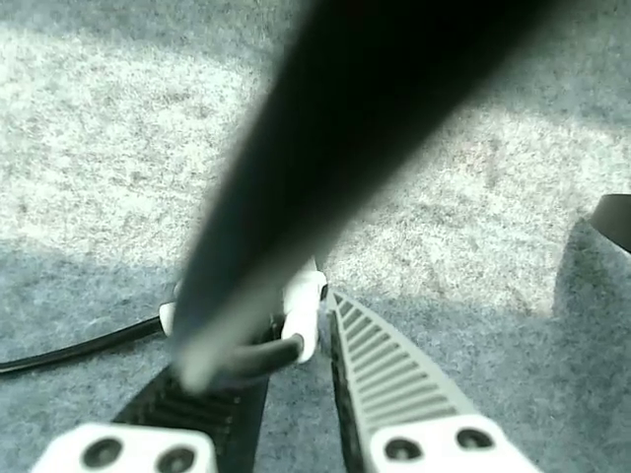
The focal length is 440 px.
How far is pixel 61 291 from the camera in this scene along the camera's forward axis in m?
0.16

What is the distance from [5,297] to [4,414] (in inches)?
1.63

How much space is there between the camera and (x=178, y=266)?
16.5 cm

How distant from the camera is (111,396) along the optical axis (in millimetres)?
162

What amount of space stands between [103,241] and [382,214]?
0.11 metres

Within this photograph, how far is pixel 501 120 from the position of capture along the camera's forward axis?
18.9 cm

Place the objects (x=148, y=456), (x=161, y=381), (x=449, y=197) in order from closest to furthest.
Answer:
(x=148, y=456) < (x=161, y=381) < (x=449, y=197)

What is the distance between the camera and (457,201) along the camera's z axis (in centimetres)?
18.6

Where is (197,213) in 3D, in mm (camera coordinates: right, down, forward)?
(-44, -9, 167)

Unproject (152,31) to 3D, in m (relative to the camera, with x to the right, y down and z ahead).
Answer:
(-0.060, -0.075, 0.163)

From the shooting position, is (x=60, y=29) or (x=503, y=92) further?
(x=503, y=92)

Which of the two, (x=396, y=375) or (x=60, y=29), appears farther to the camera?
(x=60, y=29)

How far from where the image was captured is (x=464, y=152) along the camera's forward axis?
186 millimetres

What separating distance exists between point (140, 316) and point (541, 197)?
17.0 cm

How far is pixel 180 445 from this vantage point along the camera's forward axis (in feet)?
0.23

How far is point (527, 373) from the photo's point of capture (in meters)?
0.19

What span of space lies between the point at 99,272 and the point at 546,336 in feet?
0.60

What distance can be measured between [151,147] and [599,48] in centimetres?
19.5

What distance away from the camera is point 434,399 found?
0.283 feet

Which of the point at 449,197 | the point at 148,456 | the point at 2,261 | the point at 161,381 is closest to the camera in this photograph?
the point at 148,456

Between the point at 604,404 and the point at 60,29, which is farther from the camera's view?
the point at 604,404

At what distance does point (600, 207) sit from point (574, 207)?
2.4cm

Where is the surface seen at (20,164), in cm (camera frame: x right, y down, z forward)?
(-10.3, -2.5, 15.6)
